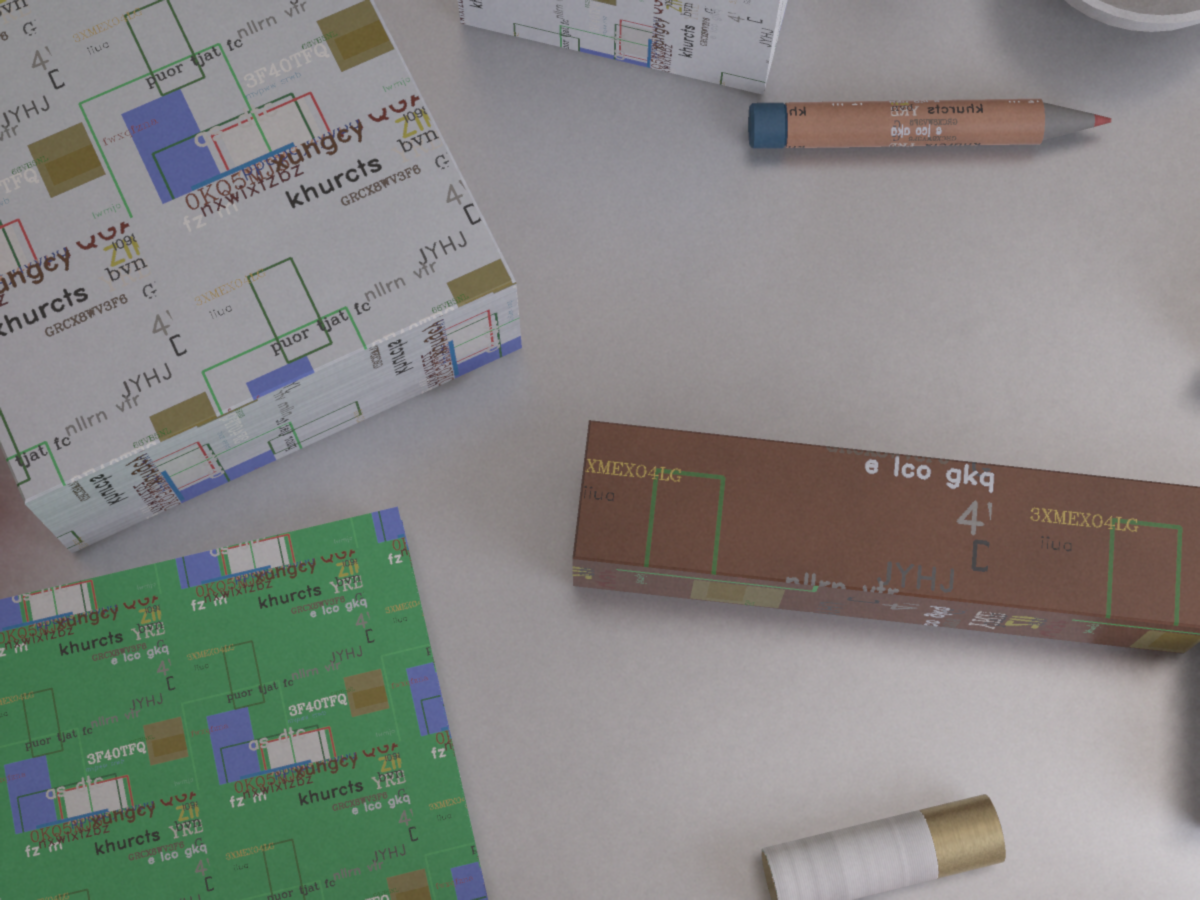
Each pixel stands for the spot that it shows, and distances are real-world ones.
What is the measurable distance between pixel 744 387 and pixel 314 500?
0.143 meters

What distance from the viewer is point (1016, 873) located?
2.190 feet

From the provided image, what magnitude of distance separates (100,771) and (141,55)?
0.715ft

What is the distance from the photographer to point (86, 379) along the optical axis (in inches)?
25.40

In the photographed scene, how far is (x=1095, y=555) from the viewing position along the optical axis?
0.657 metres

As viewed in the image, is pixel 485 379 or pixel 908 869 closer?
pixel 908 869

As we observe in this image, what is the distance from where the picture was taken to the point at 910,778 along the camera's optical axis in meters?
0.676

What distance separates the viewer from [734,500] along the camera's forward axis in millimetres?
661

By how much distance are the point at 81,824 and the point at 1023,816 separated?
284 millimetres

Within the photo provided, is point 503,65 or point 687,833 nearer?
point 687,833

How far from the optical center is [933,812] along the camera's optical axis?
2.151ft

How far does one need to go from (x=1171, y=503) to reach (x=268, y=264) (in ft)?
0.919

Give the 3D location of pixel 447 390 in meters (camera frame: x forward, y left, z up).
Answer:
(0.710, 0.049, 0.019)

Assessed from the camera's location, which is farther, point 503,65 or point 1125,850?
point 503,65

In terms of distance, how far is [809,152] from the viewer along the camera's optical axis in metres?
0.734

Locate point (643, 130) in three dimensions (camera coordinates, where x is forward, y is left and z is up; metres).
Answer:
(0.736, -0.015, 0.107)

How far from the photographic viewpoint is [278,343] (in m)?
0.649
